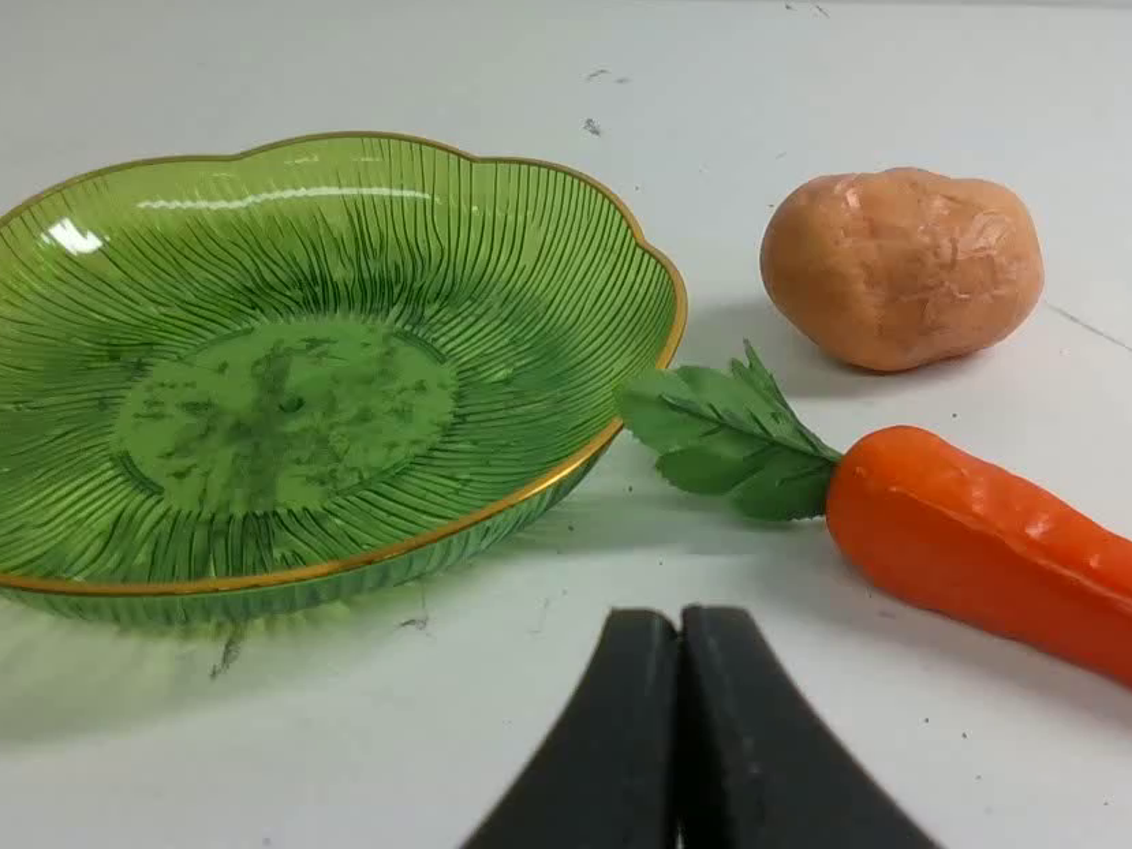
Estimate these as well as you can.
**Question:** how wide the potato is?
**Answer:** 91 millimeters

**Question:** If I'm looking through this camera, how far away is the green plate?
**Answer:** 417 millimeters

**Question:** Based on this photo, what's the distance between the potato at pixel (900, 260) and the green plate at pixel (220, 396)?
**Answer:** 229 millimeters

